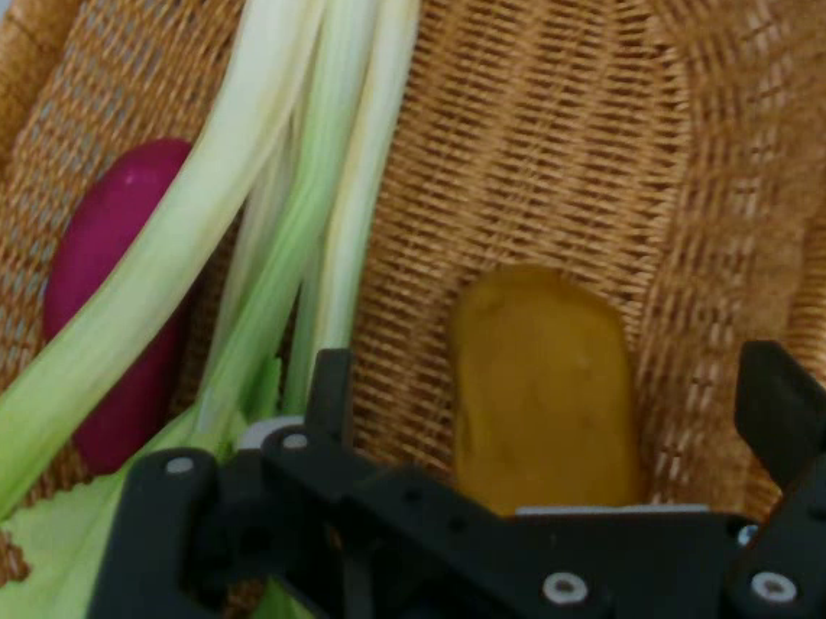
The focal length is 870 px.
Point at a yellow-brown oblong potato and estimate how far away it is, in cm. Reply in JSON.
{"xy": [546, 434], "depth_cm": 23.5}
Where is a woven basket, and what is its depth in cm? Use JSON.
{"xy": [632, 119], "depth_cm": 31.2}
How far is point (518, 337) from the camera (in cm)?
24.5
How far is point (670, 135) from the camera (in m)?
0.31
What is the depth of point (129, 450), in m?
0.28
